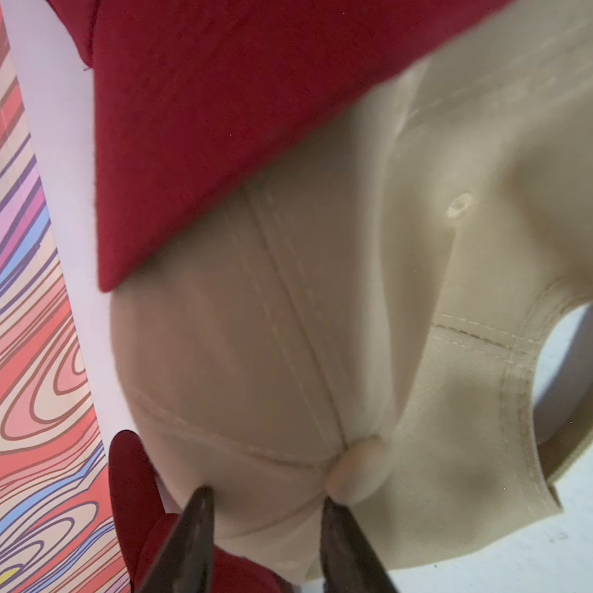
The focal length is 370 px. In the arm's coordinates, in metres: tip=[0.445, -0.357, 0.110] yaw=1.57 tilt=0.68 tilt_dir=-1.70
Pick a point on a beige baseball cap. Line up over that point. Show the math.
Beige baseball cap: at (536, 121)
Spot straight below the gripper: (264, 509)
Error right in the image ≈ 0.034 m
Error up in the image ≈ 0.086 m
Image right, in the arm's axes = (cos(yaw), sin(yaw)) = (cos(1.57), sin(1.57)) = (0.001, 1.000)
Image up, in the arm's axes = (-sin(yaw), cos(yaw)) = (-1.000, 0.001)
Move = error right × image right + error up × image up = 0.034 × (0.001, 1.000) + 0.086 × (-1.000, 0.001) = (-0.086, 0.034) m
New position = tip + move = (0.445, -0.357) + (-0.086, 0.034) = (0.359, -0.323) m
Distance to move = √((-0.086)² + 0.034²) = 0.092 m
Lined up before moving (within 0.02 m)? 0.092 ≥ 0.02, so no
